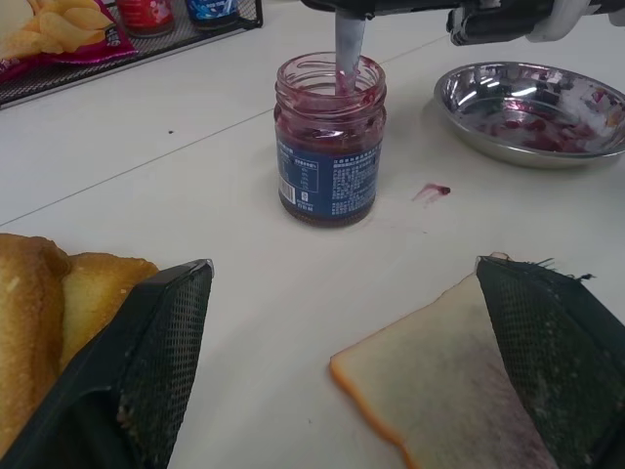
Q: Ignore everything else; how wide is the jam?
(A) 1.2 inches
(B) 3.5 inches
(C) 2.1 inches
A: C
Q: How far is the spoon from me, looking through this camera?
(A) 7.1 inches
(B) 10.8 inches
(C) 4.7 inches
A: A
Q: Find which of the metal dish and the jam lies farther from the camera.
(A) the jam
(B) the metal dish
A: B
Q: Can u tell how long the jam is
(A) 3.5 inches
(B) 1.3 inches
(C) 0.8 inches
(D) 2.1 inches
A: A
